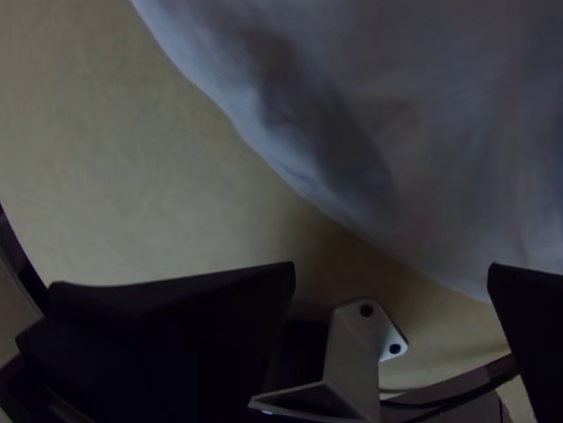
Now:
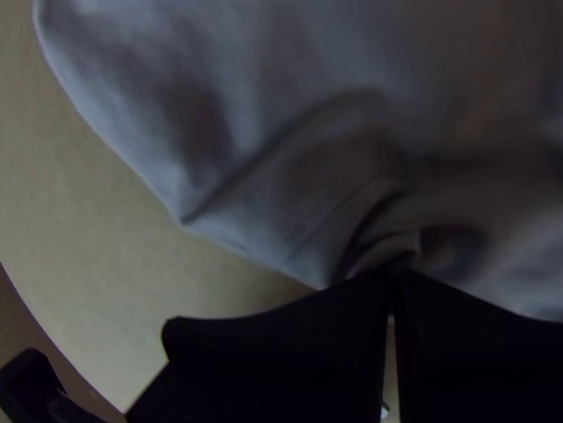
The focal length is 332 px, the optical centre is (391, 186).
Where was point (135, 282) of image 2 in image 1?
[180, 223]
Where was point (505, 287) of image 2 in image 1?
[511, 212]
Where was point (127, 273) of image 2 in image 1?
[172, 215]
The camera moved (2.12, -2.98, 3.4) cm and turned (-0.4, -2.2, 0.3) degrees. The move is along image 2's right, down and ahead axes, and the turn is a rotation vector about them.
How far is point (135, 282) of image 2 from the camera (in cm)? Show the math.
Match in image 1: (180, 223)
Lens distortion: too large to triangulate
Depth ~ 12.9 cm
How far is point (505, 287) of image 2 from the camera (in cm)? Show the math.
Match in image 1: (511, 212)
Lens distortion: too large to triangulate
Depth ~ 12.5 cm
